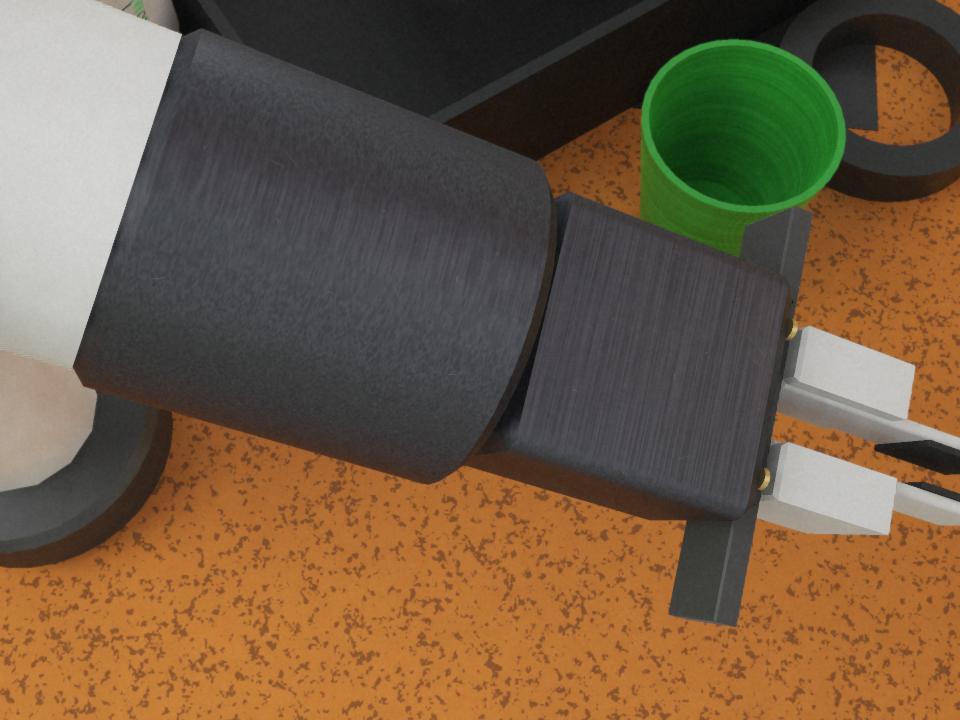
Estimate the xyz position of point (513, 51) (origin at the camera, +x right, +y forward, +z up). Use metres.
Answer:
(0.017, 0.584, 0.155)

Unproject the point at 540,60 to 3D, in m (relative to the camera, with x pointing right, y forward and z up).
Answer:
(0.026, 0.496, 0.128)

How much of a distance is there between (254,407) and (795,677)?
334 mm

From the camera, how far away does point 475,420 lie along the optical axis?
0.710 feet

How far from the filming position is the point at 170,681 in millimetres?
469

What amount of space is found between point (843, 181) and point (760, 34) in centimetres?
9.7

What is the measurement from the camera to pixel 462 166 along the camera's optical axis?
8.54 inches

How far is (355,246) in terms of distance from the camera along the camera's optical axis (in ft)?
0.661

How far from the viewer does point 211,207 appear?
0.635 ft

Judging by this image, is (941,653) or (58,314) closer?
(58,314)

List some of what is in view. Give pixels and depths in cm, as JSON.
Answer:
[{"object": "cup", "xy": [735, 140], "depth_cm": 52.9}]

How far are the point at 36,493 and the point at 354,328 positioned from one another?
12.04 inches

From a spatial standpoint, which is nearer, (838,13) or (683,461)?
(683,461)

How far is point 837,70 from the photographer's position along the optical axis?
587 millimetres

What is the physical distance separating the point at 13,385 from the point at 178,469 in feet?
0.372

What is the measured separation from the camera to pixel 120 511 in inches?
18.72

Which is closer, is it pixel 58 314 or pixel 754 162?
pixel 58 314

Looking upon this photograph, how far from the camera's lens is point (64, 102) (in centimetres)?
18.9
